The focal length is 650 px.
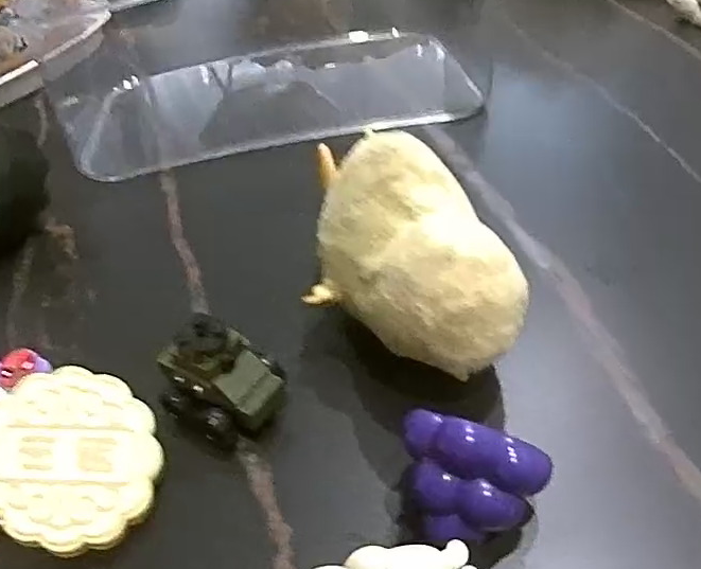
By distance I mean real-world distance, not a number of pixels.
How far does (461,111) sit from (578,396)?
188mm

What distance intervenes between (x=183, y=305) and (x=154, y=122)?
0.370 feet

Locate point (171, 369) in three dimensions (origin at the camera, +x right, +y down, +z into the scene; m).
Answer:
(-0.054, 0.024, 0.189)

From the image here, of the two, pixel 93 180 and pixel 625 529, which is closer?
pixel 625 529

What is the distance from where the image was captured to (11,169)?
265 millimetres

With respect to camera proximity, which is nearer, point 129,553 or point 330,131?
point 129,553

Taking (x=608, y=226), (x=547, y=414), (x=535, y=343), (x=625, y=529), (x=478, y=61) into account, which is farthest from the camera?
(x=478, y=61)

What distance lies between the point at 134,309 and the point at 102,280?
2.8 cm

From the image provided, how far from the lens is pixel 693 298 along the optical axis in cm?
22.5

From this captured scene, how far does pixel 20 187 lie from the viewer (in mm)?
270

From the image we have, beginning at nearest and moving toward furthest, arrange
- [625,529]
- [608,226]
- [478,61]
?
[625,529], [608,226], [478,61]

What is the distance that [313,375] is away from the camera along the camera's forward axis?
0.689 ft

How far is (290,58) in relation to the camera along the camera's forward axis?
0.966ft

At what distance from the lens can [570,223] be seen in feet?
0.857

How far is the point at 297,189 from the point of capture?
292mm

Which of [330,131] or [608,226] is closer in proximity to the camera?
[608,226]

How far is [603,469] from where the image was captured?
17.4 cm

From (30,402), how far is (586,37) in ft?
1.375

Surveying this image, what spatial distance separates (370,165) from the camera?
7.53 inches

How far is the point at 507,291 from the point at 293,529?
0.286 ft

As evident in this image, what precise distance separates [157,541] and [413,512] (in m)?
0.074

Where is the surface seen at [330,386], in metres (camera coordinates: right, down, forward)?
(-0.006, 0.032, 0.207)

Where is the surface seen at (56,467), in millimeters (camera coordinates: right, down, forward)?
(-85, 49, 168)
